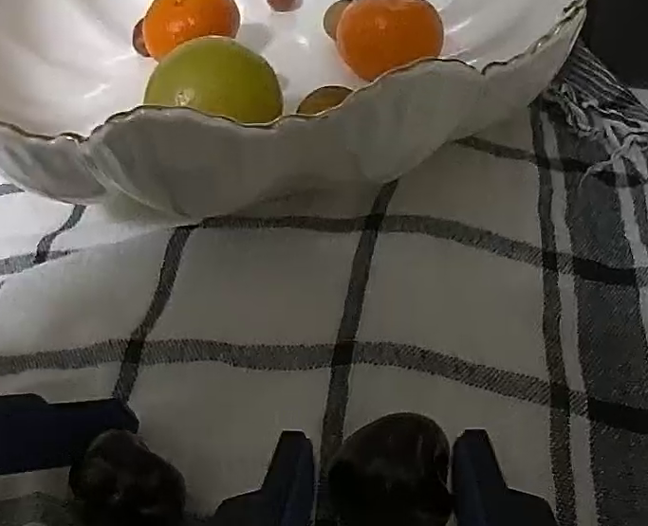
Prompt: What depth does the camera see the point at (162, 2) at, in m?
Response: The point at (162, 2) sits about 0.248 metres away.

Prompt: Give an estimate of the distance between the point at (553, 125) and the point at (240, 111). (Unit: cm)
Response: 13.2 centimetres

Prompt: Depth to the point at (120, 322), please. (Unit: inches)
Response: It's about 6.8 inches away.

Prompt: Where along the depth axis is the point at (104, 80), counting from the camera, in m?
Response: Close to 0.270 metres.

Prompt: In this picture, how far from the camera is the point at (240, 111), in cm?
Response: Its depth is about 17.8 centimetres.

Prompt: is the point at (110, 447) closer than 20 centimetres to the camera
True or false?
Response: True

